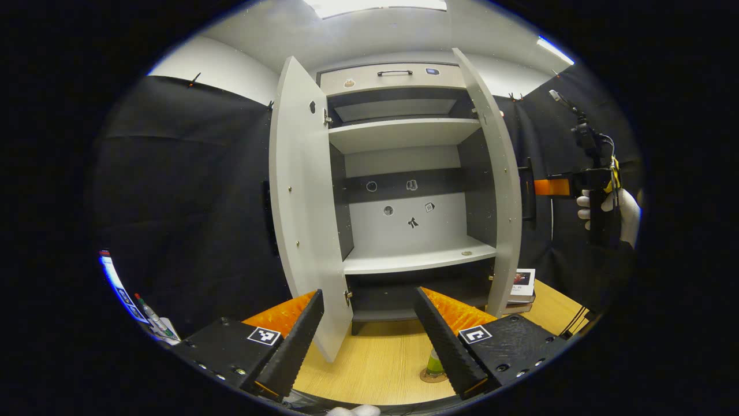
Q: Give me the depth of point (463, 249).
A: 55.8cm
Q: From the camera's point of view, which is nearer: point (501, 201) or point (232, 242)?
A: Point (501, 201)
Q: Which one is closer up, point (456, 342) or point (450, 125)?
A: Point (456, 342)
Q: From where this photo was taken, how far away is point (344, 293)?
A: 46.6cm
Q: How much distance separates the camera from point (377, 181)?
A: 73.0cm
